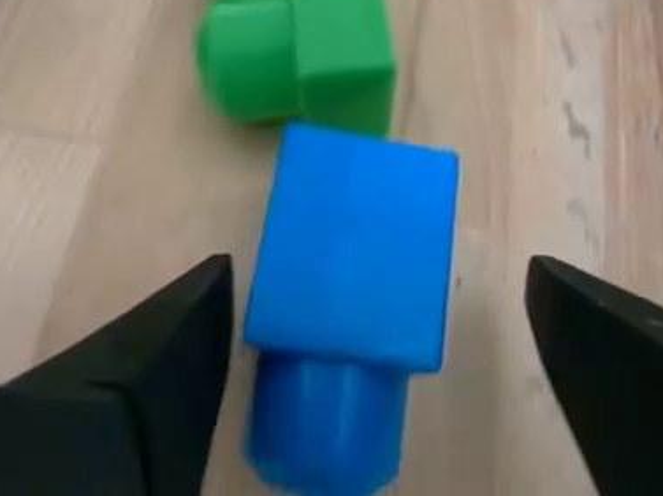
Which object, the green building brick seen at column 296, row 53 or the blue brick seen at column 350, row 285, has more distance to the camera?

green building brick

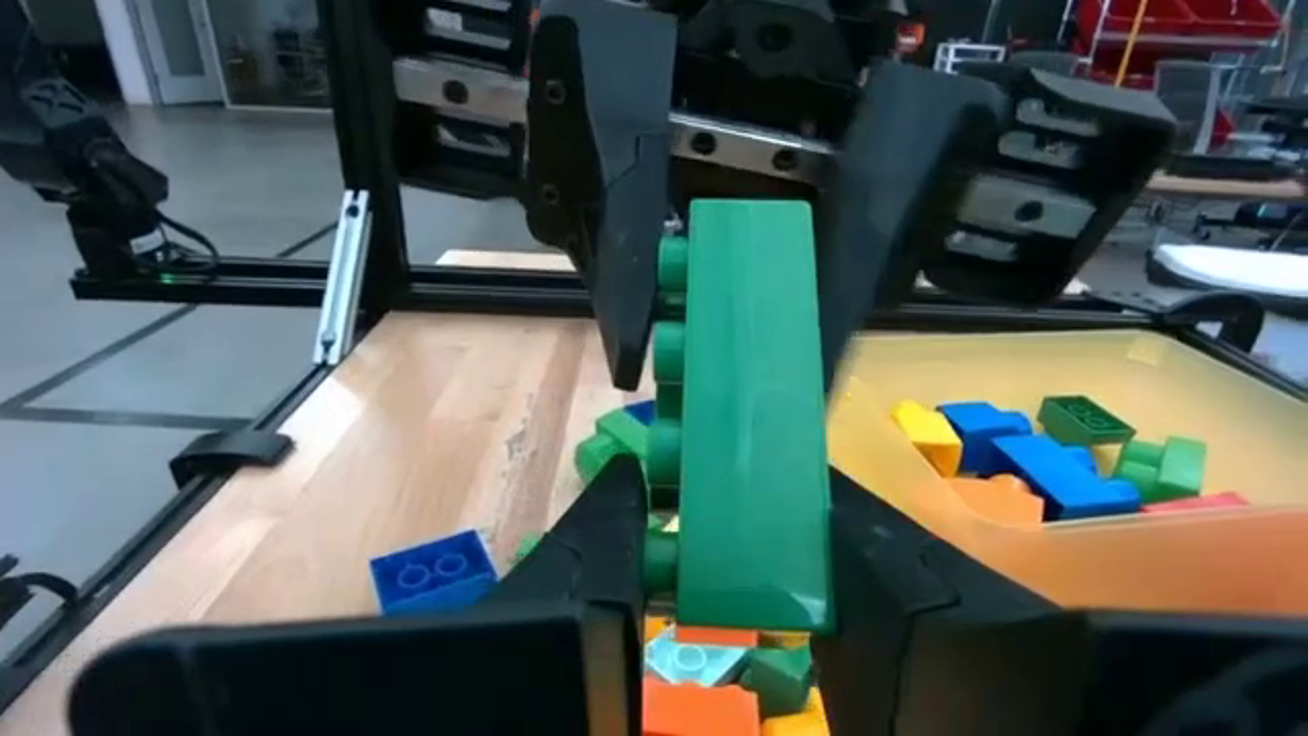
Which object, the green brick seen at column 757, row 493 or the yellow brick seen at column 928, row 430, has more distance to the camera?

yellow brick

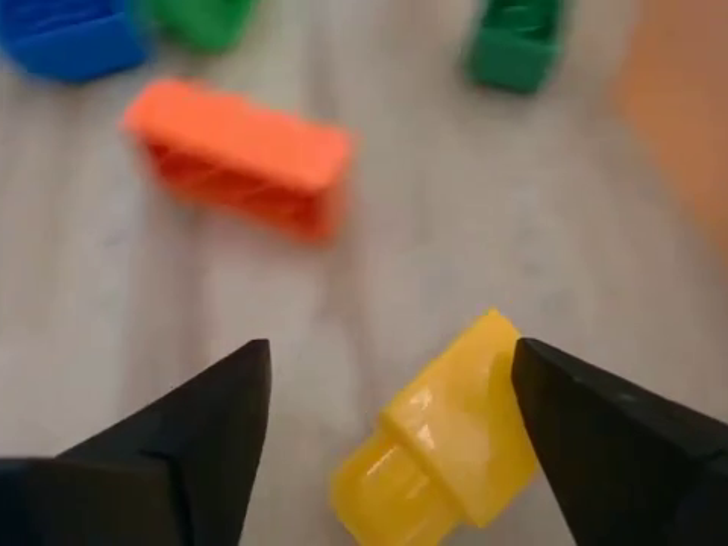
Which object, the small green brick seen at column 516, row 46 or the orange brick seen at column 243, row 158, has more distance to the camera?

small green brick

